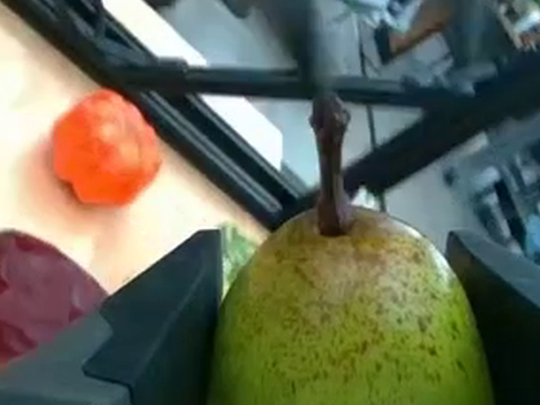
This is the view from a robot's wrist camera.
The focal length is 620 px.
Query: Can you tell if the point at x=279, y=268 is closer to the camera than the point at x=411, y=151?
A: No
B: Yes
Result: B
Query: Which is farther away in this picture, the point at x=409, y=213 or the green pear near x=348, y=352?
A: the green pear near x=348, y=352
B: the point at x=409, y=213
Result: B
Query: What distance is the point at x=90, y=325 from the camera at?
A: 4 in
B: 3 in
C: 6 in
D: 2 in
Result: B
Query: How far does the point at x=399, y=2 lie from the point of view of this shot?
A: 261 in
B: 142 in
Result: B
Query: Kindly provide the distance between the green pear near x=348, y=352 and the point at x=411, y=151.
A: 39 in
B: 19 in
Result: B
